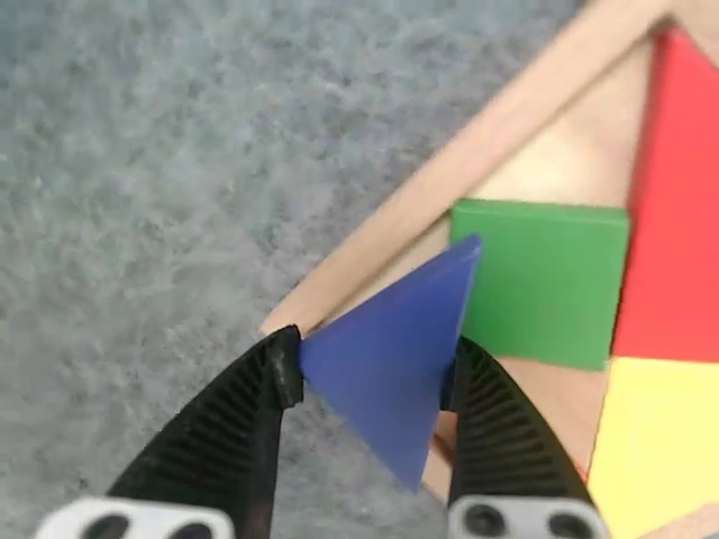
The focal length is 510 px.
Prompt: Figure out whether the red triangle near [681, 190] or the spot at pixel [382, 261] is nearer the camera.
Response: the red triangle near [681, 190]

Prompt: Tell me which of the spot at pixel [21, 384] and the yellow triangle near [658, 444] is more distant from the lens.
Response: the spot at pixel [21, 384]

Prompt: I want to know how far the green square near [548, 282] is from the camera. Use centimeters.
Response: approximately 11.9 centimeters

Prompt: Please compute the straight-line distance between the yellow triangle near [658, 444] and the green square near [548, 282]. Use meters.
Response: approximately 0.057 meters

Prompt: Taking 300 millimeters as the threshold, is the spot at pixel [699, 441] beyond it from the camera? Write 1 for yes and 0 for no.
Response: 0

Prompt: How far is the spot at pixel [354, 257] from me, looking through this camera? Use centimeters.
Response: approximately 13.0 centimeters

